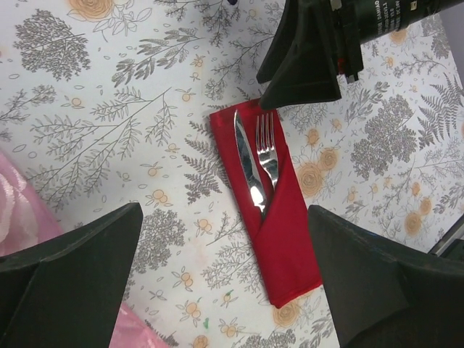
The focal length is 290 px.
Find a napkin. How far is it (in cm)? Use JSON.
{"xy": [290, 254], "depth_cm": 34.5}
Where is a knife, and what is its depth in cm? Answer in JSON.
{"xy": [245, 163], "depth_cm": 32.3}
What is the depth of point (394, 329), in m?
0.07
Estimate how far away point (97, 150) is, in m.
0.28
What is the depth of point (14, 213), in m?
0.24
